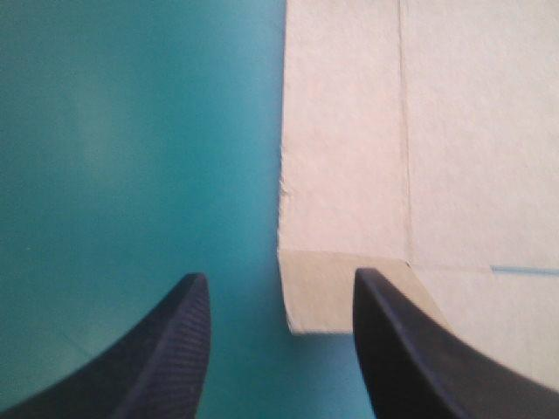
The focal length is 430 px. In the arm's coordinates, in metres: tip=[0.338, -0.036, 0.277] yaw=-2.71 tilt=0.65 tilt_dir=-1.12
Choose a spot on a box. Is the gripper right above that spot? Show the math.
Box: pixel (419, 131)
Going straight down, the gripper lands at: (285, 309)
Gap right in the image ≈ 0.111 m
Gap up in the image ≈ 0.134 m
Image right, in the arm's axes = (cos(yaw), sin(yaw)) = (cos(-2.71), sin(-2.71)) = (-0.908, -0.418)
Image up, in the arm's axes = (-sin(yaw), cos(yaw)) = (0.418, -0.908)
Move = gap right · image right + gap up · image up = 0.111 · (-0.908, -0.418) + 0.134 · (0.418, -0.908) = (-0.045, -0.168) m
Target = tip + move = (0.338, -0.036) + (-0.045, -0.168) = (0.293, -0.204) m
Length of the move = √((-0.045)² + (-0.168)²) = 0.174 m
Lined up (within 0.02 m)? 0.174 ≥ 0.02, so no
